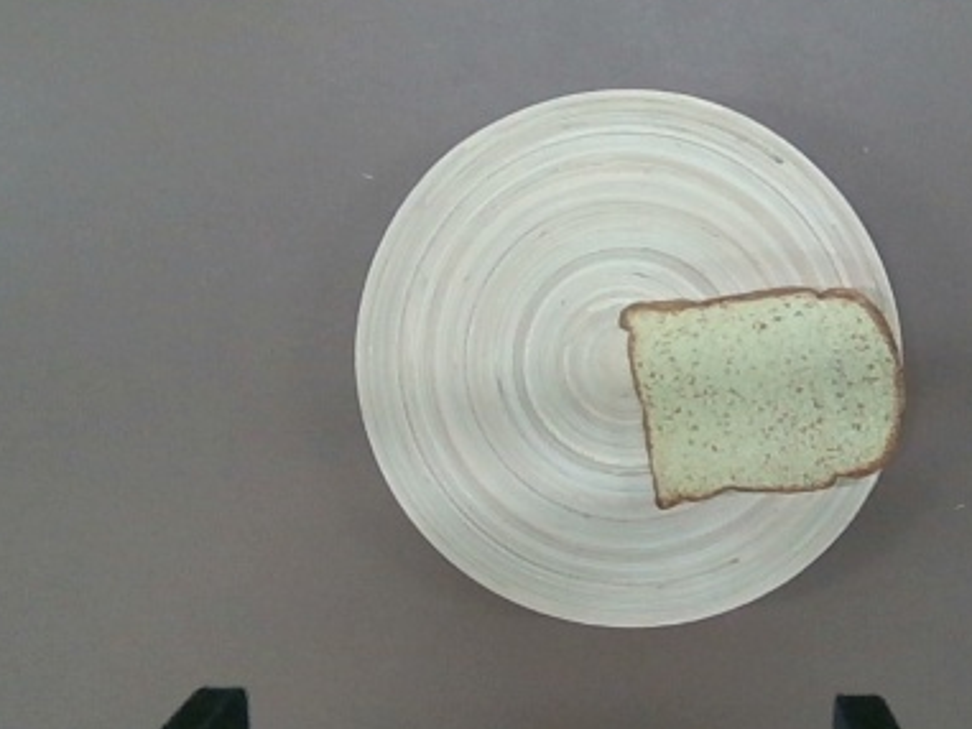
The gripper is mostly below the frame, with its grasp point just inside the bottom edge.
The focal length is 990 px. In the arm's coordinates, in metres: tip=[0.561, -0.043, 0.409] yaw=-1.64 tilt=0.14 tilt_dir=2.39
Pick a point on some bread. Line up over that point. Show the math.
Bread: pixel (771, 391)
Spot straight below the gripper: (651, 315)
Error right in the picture ≈ 0.064 m
Error up in the picture ≈ -0.038 m
Picture right, in the arm's axes = (cos(yaw), sin(yaw)) = (cos(-1.64), sin(-1.64)) = (-0.069, -0.998)
Picture up, in the arm's axes = (-sin(yaw), cos(yaw)) = (0.998, -0.069)
Move = error right × picture right + error up × picture up = 0.064 × (-0.069, -0.998) + (-0.038) × (0.998, -0.069) = (-0.042, -0.061) m
Target = tip + move = (0.561, -0.043) + (-0.042, -0.061) = (0.519, -0.104) m
Distance to move = √((-0.042)² + (-0.061)²) = 0.074 m
Lined up to begin with (within 0.02 m)? 0.074 ≥ 0.02, so no
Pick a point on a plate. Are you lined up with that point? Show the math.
Plate: pixel (595, 202)
Spot straight below the gripper: (651, 315)
Error right in the picture ≈ -0.031 m
Error up in the picture ≈ 0.061 m
Picture right, in the arm's axes = (cos(yaw), sin(yaw)) = (cos(-1.64), sin(-1.64)) = (-0.069, -0.998)
Picture up, in the arm's axes = (-sin(yaw), cos(yaw)) = (0.998, -0.069)
Move = error right × picture right + error up × picture up = -0.031 × (-0.069, -0.998) + 0.061 × (0.998, -0.069) = (0.063, 0.027) m
Target = tip + move = (0.561, -0.043) + (0.063, 0.027) = (0.624, -0.016) m
Distance to move = √(0.063² + 0.027²) = 0.069 m
Lined up (within 0.02 m)? 0.069 ≥ 0.02, so no
